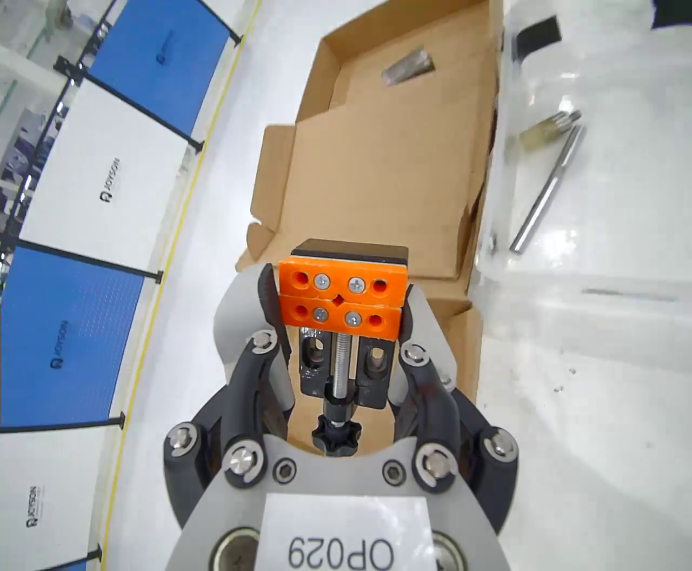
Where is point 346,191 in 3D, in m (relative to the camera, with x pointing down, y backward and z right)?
(-0.143, -0.369, 0.016)

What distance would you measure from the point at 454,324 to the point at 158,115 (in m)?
3.247

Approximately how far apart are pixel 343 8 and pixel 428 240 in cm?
259.4

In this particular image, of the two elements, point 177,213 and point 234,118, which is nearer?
point 234,118

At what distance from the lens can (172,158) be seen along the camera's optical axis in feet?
8.294

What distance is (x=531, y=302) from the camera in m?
0.252

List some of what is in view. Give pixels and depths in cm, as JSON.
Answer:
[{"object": "small orange-and-black vise", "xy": [340, 302], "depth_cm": 11.6}]

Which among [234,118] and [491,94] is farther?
[234,118]

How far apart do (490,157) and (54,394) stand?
3248 mm

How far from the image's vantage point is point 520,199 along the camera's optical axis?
27.6cm

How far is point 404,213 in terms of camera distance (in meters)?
0.310

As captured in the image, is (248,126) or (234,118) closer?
(248,126)

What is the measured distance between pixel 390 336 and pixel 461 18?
1.842 feet

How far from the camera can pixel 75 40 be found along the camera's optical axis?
1.814m

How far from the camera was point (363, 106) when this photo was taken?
371mm

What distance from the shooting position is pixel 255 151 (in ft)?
6.716

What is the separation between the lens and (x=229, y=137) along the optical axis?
2370 mm

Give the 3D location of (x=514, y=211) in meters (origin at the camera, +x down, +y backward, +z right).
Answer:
(-0.088, -0.277, 0.195)
